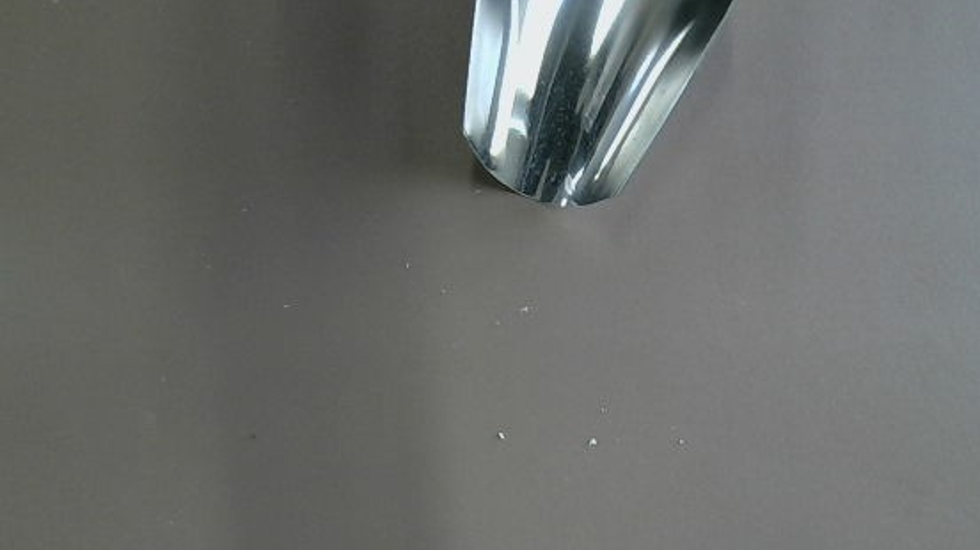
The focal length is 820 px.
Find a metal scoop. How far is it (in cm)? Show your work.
Location: (600, 6)
Endpoints: (473, 41), (696, 63)
Size in pixels = √((696 − 473)² + (63 − 41)²) = 224 px
Actual size ≈ 8.4 cm
Distance from the camera = focal length × actual size / size in pixels = 820 × 8.4 / 224 = 30.8 cm
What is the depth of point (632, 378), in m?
0.350
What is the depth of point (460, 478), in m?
0.352
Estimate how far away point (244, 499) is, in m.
0.352
